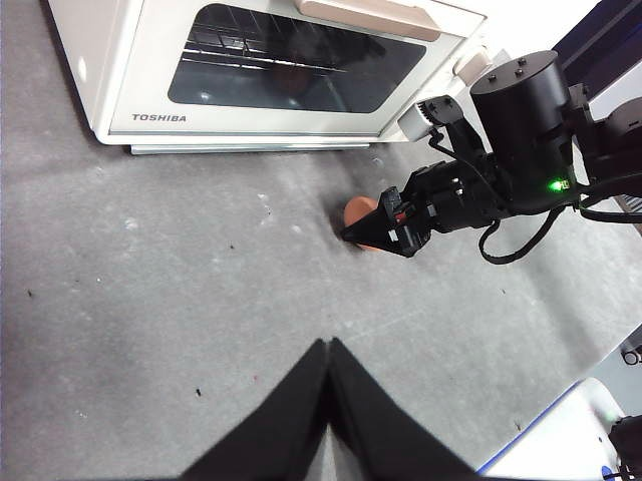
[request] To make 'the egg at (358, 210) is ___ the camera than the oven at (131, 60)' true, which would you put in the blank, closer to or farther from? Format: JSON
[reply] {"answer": "farther from"}
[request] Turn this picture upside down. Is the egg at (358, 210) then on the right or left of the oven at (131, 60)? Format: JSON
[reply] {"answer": "left"}
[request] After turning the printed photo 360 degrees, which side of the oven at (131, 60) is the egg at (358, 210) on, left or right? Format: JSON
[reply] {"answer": "right"}
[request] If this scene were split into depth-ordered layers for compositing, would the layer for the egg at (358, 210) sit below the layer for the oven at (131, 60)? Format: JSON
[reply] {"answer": "yes"}
